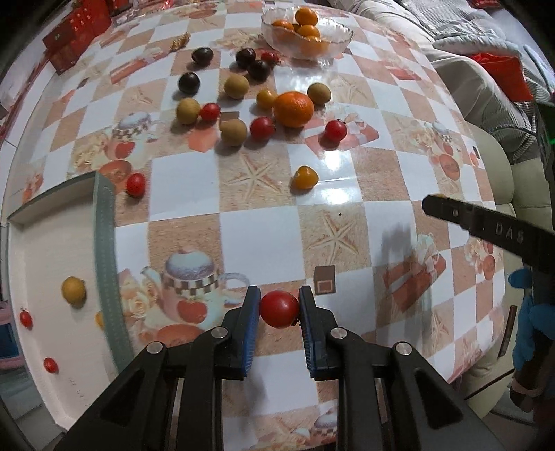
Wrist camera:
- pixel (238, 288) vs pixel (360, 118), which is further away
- Pixel (360, 118)
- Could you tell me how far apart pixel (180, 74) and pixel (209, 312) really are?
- 0.271 m
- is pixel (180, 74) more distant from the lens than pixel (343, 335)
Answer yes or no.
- Yes
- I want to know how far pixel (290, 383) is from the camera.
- 0.160 m
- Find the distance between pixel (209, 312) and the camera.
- 0.161 m
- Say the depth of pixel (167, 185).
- 0.169 m
